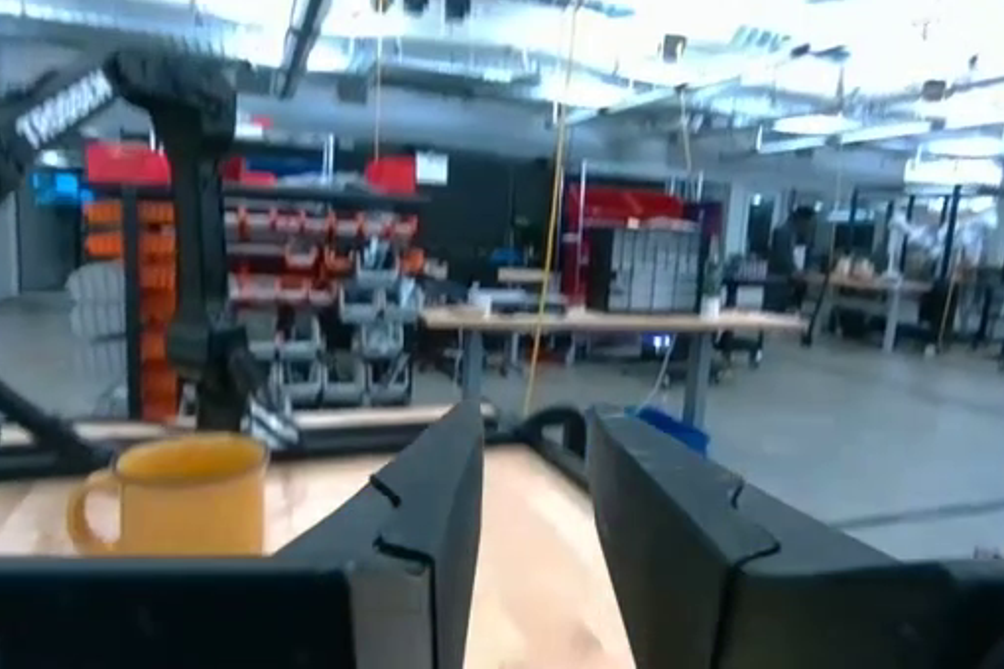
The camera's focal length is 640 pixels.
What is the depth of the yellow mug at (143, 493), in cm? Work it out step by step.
Physical span: about 13.9 cm
Edge pixels: (73, 493), (262, 493)
Apparent span = 262 - 73 = 189 px
Depth = focal length * physical span / apparent span = 640 * 13.9 / 189 = 47.1 cm
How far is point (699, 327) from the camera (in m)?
2.53
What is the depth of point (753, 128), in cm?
506.5
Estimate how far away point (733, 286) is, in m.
4.15
